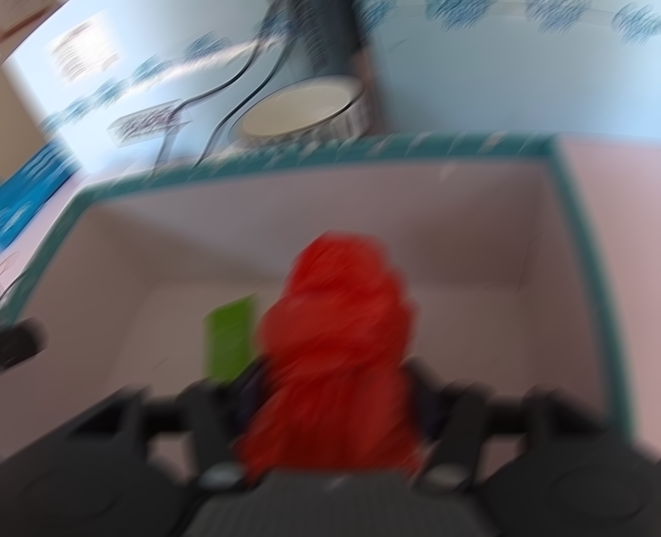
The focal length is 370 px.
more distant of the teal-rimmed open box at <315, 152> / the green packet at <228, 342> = The green packet
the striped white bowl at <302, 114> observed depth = 335 millimeters
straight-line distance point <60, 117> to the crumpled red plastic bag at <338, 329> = 589 millimeters
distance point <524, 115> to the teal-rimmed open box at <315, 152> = 253 millimeters
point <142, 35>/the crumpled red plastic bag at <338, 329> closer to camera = The crumpled red plastic bag at <338, 329>
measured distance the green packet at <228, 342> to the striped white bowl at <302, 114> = 218 millimeters
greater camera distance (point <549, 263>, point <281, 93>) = Point <281, 93>
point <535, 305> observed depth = 193 millimeters
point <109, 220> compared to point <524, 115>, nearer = Point <109, 220>
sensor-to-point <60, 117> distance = 441 millimeters
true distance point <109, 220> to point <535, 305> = 298 millimeters
